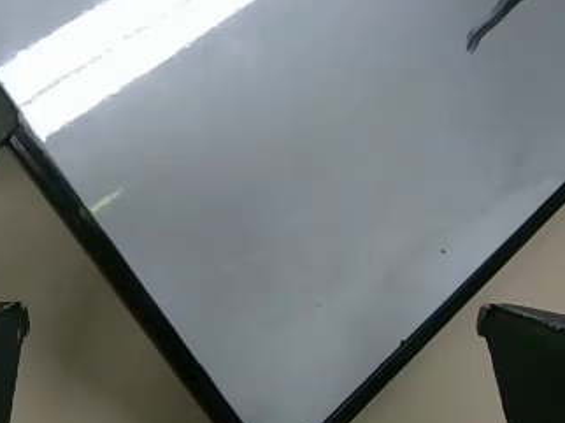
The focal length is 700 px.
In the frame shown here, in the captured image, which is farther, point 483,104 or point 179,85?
point 483,104

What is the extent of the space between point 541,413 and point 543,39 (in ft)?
0.443

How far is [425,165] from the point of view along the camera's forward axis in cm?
17.5

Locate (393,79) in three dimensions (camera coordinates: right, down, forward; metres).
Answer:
(0.026, -0.031, 0.174)

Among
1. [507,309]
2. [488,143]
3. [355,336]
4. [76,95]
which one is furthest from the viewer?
[488,143]

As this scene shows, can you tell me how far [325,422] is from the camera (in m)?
0.151

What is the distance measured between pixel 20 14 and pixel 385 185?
89 millimetres

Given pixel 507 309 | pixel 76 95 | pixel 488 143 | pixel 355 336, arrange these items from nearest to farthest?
1. pixel 507 309
2. pixel 76 95
3. pixel 355 336
4. pixel 488 143

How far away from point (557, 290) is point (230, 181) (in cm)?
8.9

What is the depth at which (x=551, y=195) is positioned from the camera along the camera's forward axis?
0.193 m

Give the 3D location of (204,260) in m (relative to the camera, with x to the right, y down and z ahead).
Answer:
(-0.016, 0.010, 0.144)

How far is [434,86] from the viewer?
0.180m

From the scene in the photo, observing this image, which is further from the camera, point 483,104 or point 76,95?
point 483,104

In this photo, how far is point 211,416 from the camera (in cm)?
14.2

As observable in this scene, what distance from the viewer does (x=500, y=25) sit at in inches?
7.60

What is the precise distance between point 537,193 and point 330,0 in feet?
0.245

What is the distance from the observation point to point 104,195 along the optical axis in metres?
0.137

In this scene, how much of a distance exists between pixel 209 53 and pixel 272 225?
0.130ft

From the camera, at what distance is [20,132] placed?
0.428 feet

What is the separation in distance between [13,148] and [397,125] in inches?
3.54

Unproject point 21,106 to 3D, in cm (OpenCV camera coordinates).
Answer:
(-5.1, -2.1, 13.2)

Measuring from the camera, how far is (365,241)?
16.4 centimetres

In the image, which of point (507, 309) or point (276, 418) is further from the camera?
point (276, 418)
